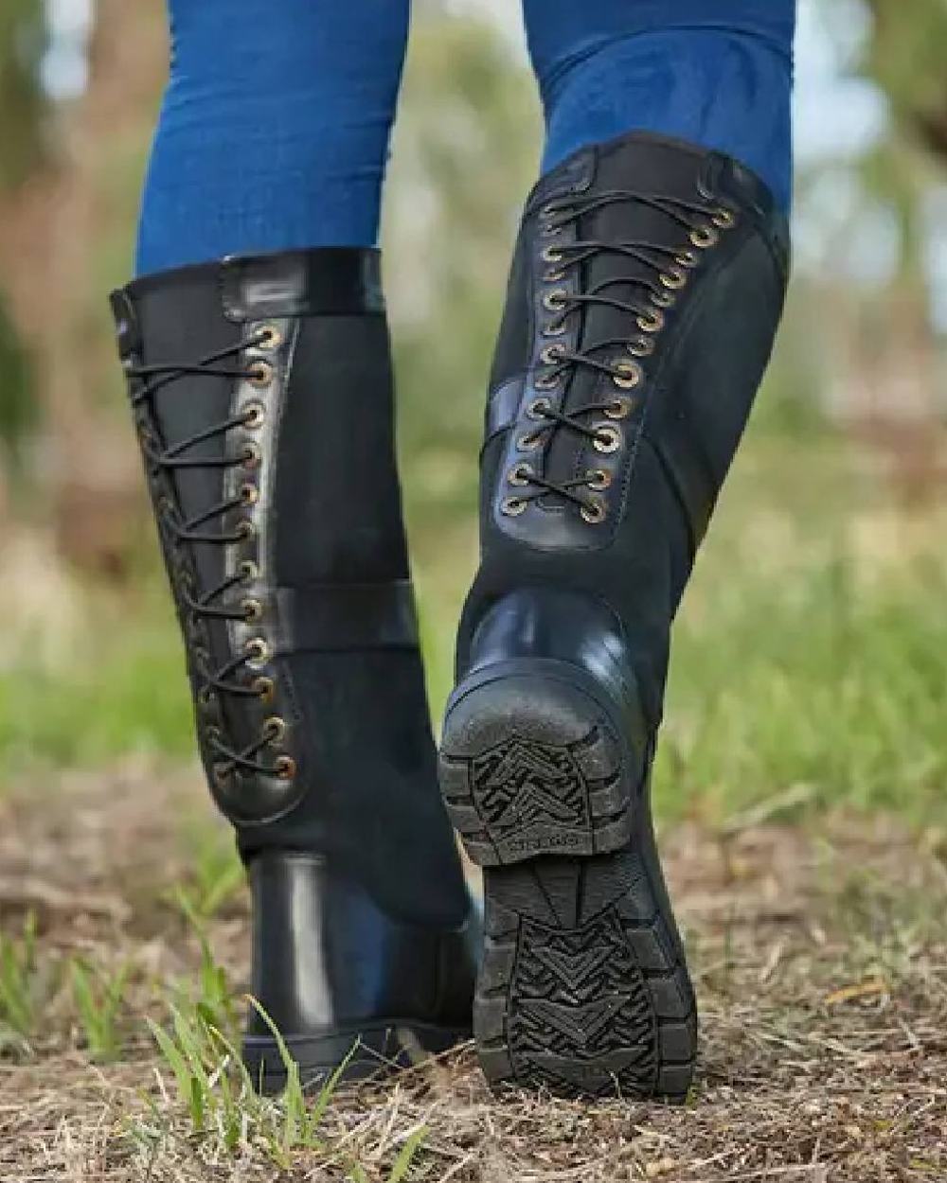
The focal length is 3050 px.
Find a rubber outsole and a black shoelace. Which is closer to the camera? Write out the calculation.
Rubber outsole: pixel (568, 892), depth: about 133.4 cm
Black shoelace: pixel (211, 536), depth: about 149.7 cm
Comparison: 133.4 < 149.7
Closer to the camera: rubber outsole
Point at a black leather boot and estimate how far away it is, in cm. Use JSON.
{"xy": [597, 595], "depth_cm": 135.7}
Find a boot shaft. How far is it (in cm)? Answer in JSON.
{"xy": [624, 379], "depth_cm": 139.7}
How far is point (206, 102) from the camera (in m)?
1.520
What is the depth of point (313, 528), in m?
1.502
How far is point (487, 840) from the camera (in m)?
1.325
